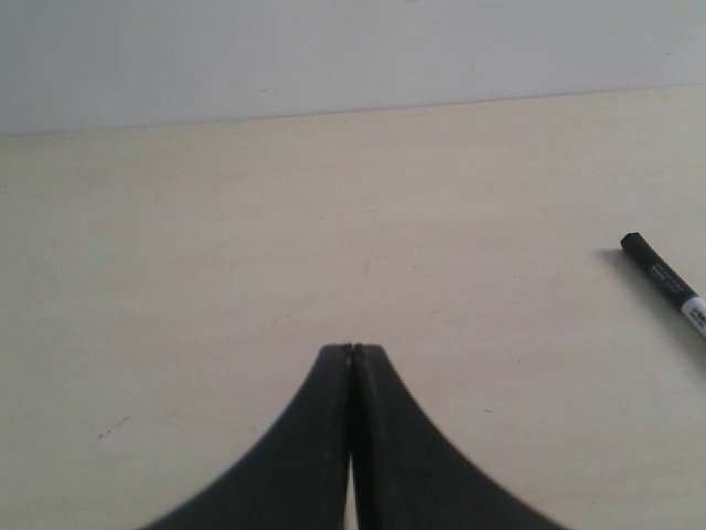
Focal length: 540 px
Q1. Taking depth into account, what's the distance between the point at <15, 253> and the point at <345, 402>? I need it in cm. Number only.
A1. 46.6

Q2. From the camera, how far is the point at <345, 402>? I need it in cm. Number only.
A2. 9.2

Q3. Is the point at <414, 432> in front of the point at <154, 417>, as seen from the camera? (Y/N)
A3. Y

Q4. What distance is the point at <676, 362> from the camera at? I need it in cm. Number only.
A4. 33.5

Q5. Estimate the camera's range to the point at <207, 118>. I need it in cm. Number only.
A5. 67.4

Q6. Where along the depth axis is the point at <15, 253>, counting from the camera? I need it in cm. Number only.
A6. 46.2

